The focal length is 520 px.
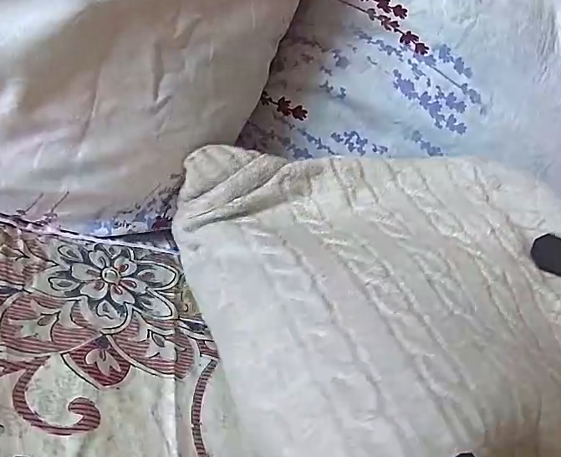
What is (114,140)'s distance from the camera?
0.22 meters

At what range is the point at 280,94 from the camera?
310 mm

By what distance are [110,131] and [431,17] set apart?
0.679 feet

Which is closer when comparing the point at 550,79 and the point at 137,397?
the point at 137,397

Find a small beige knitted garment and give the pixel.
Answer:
(415,365)

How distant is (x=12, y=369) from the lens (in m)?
0.17

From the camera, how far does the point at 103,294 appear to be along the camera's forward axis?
235 mm

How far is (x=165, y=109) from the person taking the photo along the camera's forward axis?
0.23 metres

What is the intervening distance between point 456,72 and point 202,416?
0.847 feet

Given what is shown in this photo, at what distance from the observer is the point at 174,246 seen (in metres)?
0.29

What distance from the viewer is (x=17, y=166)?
210 millimetres

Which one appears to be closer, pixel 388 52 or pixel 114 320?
pixel 114 320

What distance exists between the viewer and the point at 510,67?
12.61 inches

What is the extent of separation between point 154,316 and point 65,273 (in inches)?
1.92

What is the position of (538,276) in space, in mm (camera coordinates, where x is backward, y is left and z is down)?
(-217, -120, 18)

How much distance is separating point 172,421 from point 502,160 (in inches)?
11.23

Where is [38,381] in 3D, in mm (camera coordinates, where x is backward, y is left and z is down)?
(-175, 93, 56)

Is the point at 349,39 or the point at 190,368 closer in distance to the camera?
the point at 190,368
